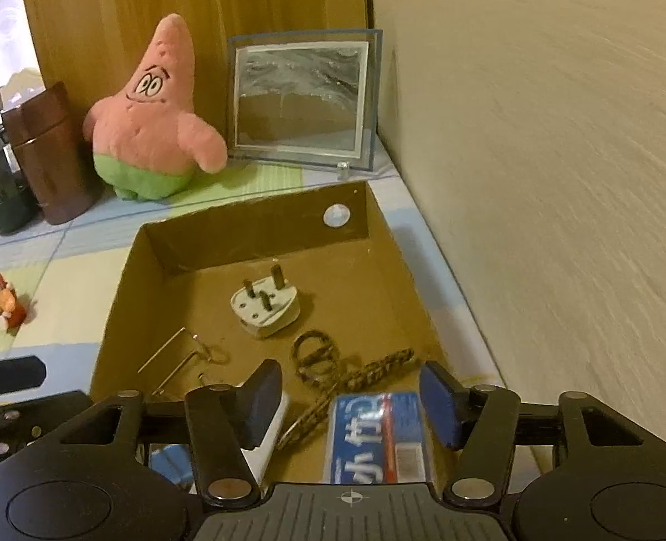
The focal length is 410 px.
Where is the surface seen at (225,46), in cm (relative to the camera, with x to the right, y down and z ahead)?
(-15.2, -30.9, 50.3)

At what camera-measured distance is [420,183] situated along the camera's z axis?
430 mm

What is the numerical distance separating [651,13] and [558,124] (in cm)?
8.2

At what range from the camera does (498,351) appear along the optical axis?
0.926 ft

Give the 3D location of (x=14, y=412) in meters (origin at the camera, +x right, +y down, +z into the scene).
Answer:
(-0.136, 0.060, 0.130)

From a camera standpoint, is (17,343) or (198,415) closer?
(198,415)

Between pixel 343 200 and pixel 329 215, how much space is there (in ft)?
0.065

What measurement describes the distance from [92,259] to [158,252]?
14.2 centimetres

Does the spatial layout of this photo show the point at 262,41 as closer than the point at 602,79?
No

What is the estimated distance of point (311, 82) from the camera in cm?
47.2

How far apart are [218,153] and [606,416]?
486mm

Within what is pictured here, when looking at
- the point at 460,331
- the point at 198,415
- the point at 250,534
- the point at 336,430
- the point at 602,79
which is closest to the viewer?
the point at 250,534

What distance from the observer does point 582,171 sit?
0.518ft

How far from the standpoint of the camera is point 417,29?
13.39 inches

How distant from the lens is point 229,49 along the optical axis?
0.498 m

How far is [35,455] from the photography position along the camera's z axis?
55 mm

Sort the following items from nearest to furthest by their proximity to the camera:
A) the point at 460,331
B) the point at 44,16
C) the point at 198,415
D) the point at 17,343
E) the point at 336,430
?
the point at 198,415
the point at 336,430
the point at 460,331
the point at 17,343
the point at 44,16

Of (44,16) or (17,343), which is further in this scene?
(44,16)

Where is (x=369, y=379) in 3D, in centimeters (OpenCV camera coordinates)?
(2.4, 7.3, 27.2)

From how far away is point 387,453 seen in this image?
0.194 meters

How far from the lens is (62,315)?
1.221 feet

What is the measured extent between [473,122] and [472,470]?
0.856 ft

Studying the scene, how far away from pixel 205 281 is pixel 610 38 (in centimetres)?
36.3
